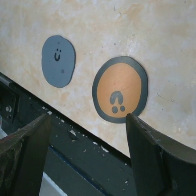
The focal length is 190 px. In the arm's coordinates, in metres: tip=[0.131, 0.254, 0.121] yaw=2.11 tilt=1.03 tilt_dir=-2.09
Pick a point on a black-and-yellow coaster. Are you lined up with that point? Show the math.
Black-and-yellow coaster: at (119, 89)
Where the gripper would land, going straight down: (145, 106)
Offset right in the picture ≈ -0.036 m
Offset up in the picture ≈ 0.020 m
Picture right, in the arm's axes = (cos(yaw), sin(yaw)) = (cos(2.11), sin(2.11)) = (-0.513, 0.858)
Picture up, in the arm's axes = (-sin(yaw), cos(yaw)) = (-0.858, -0.513)
Move = offset right * picture right + offset up * picture up = -0.036 * (-0.513, 0.858) + 0.020 * (-0.858, -0.513) = (0.001, -0.041) m
Target = tip + move = (0.131, 0.254) + (0.001, -0.041) = (0.132, 0.213) m
Distance to move = sqrt(0.001^2 + (-0.041)^2) = 0.041 m
Lined up (within 0.02 m)? 0.041 >= 0.02, so no
